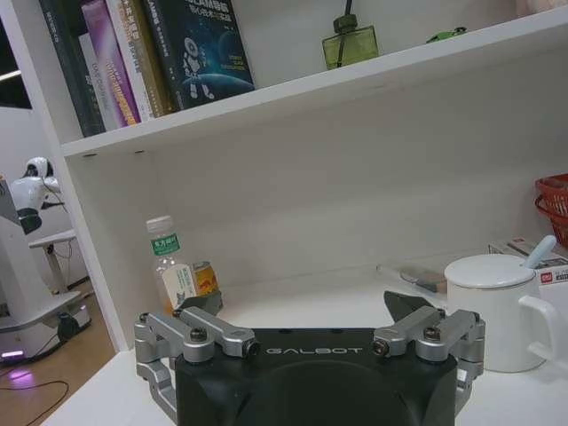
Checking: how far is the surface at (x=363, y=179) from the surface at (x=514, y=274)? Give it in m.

~0.364 m

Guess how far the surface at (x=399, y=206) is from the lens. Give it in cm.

~66.2 cm

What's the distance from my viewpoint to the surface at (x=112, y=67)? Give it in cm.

~53.1 cm

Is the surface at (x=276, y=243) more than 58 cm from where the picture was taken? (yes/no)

Yes

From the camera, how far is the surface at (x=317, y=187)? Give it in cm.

~68.3 cm

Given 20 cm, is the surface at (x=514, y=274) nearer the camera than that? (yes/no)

No

